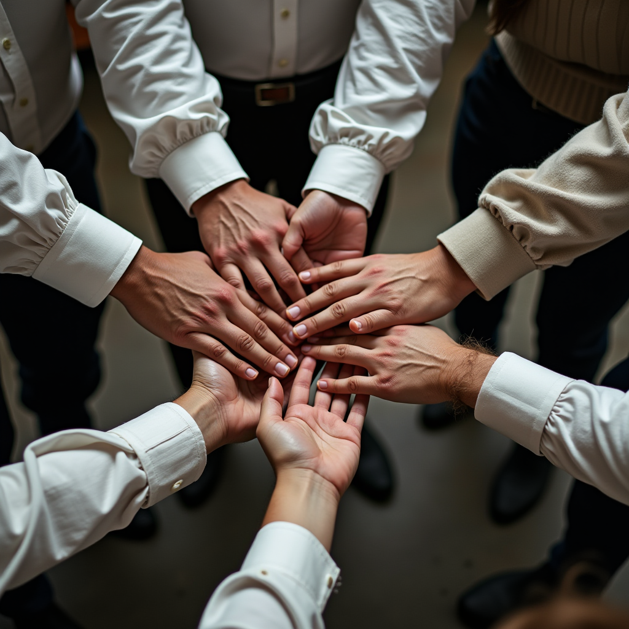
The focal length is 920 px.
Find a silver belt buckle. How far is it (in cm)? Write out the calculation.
Pixel: (274, 94)
Edges: (255, 96), (294, 91)
Apparent size = sqrt((294 - 255)^2 + (96 - 91)^2) = 39 px
Physical size ≈ 4.9 cm
Distance = focal length * physical size / apparent size = 920 * 4.9 / 39 = 115.6 cm
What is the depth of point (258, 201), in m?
1.103
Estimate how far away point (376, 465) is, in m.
1.366
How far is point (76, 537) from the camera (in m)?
0.858
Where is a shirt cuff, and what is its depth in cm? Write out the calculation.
Pixel: (88, 257)
Edges: (53, 287), (121, 227)
Apparent size = sqrt((121 - 53)^2 + (287 - 227)^2) = 91 px
Physical size ≈ 10.1 cm
Distance = focal length * physical size / apparent size = 920 * 10.1 / 91 = 102.1 cm
